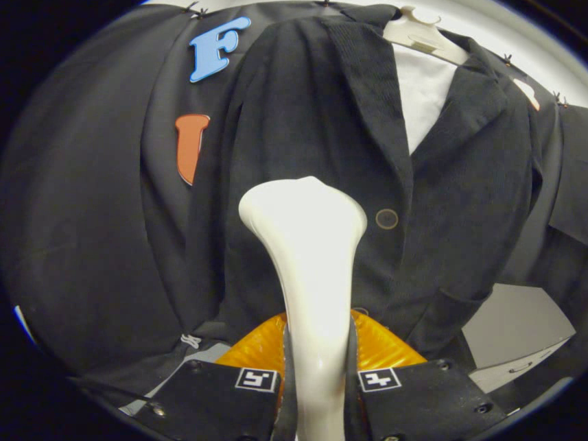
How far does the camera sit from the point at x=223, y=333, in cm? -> The camera is 113.3 centimetres from the point at x=223, y=333.
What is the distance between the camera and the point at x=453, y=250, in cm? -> Estimated at 19.4 centimetres.
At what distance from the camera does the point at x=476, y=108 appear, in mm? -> It's about 137 millimetres away.
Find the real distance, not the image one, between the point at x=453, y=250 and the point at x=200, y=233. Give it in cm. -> Close to 29.5 centimetres.
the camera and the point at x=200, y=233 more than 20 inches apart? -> Nope
